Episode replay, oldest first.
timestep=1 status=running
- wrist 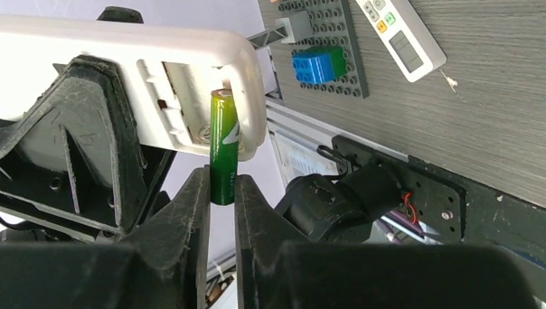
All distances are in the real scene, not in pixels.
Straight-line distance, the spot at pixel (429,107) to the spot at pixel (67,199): 0.345 m.
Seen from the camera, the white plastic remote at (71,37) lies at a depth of 0.114 m.
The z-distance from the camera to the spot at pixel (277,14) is 0.549 m.
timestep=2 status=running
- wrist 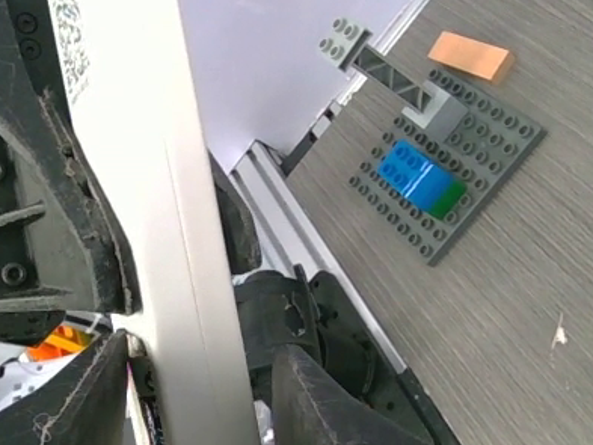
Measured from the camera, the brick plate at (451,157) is 0.544 m away.
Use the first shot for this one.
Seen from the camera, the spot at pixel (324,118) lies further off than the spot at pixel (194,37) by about 0.467 m.
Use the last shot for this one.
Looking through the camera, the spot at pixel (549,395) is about 0.435 m away.
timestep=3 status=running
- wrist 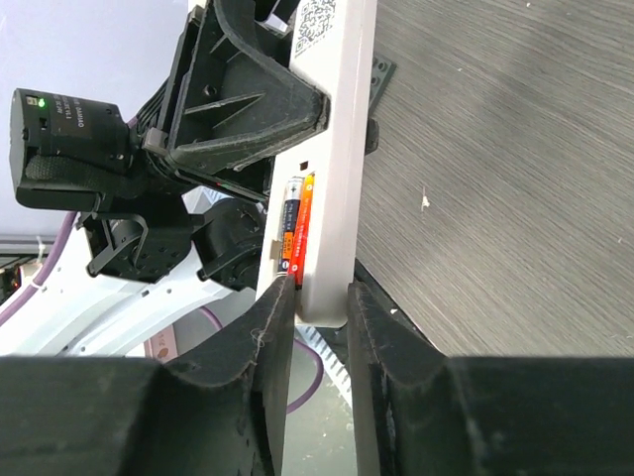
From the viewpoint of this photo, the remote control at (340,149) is 0.157 m away.
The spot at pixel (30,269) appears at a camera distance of 0.640 m.
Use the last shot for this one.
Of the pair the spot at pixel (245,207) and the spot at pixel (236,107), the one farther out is the spot at pixel (245,207).
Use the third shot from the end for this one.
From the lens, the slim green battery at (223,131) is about 0.126 m away.
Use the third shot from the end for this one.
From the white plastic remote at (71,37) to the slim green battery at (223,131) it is 0.056 m.
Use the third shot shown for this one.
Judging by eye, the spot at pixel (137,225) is 0.314 m from the camera.
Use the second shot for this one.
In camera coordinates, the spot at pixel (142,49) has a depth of 0.125 m.
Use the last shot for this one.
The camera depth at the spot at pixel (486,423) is 0.031 m.
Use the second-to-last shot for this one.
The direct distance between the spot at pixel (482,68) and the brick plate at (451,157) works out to 0.073 m.
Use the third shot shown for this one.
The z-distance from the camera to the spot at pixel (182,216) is 0.326 m.
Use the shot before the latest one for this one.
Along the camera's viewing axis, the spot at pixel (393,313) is 0.542 m out.
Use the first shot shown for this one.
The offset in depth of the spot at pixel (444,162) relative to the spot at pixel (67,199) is 0.254 m.
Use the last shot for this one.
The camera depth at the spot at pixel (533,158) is 0.348 m.
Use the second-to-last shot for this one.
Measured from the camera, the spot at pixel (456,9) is 0.606 m away.
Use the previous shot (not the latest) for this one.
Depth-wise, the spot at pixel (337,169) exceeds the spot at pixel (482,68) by 0.101 m.
